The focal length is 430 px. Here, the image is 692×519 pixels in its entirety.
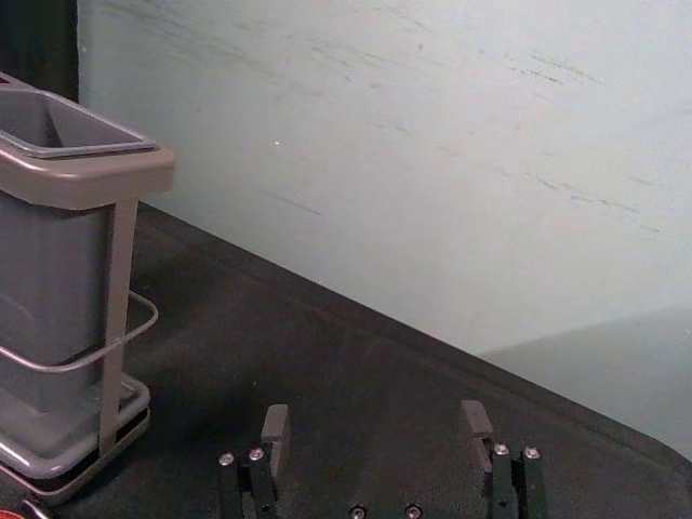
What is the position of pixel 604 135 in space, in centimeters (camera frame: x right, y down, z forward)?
(35.2, -16.9, 57.2)

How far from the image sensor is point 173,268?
38.5 cm

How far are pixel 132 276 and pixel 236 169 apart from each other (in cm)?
44.2

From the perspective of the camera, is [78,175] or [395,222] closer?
[78,175]

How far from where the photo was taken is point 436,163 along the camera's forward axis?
65.4cm

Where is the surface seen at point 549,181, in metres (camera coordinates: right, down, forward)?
(0.296, -0.115, 0.613)

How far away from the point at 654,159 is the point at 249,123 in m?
0.607

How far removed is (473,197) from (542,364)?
31.2 cm

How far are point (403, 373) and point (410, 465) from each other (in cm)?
8.5

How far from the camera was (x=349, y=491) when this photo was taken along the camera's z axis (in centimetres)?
24.9

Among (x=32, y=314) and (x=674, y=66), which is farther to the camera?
(x=674, y=66)

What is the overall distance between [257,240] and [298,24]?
37.2 centimetres

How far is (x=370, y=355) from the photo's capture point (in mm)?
362

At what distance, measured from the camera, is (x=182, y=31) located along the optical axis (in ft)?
2.307

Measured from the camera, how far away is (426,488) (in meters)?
0.269

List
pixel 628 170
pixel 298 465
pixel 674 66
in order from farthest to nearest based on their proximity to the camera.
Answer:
pixel 628 170
pixel 674 66
pixel 298 465

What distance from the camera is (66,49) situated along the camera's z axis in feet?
2.397

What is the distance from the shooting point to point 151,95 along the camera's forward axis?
2.503ft

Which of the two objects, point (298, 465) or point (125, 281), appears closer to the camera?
point (125, 281)

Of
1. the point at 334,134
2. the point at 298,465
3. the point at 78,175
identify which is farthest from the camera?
the point at 334,134

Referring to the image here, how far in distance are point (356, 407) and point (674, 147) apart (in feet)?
1.809

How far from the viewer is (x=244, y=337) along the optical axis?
13.22 inches

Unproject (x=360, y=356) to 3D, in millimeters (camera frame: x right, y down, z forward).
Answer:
(13, 80, 357)
